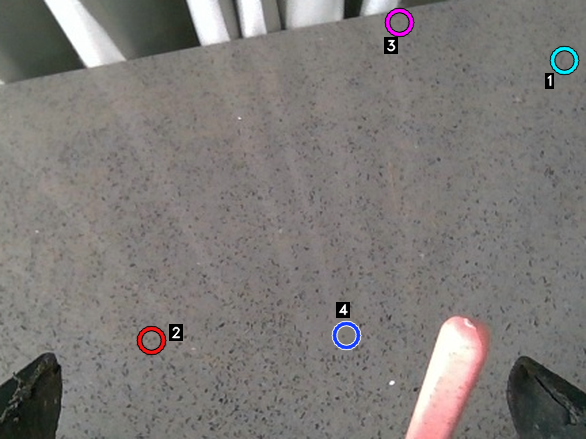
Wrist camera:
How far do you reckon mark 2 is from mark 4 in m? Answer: A straight line from mark 2 to mark 4 would be 0.114 m long.
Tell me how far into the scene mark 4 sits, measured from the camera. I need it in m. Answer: Looking through the camera, mark 4 is about 0.298 m away.
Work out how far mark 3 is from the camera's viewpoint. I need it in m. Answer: The distance between the lens and mark 3 is 0.415 m.
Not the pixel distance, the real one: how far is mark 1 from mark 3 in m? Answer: Straight-line distance, mark 1 to mark 3: 0.114 m.
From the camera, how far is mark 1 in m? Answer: Looking through the camera, mark 1 is about 0.377 m away.
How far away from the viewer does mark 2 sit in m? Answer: Seen from the camera, mark 2 lies at a depth of 0.310 m.
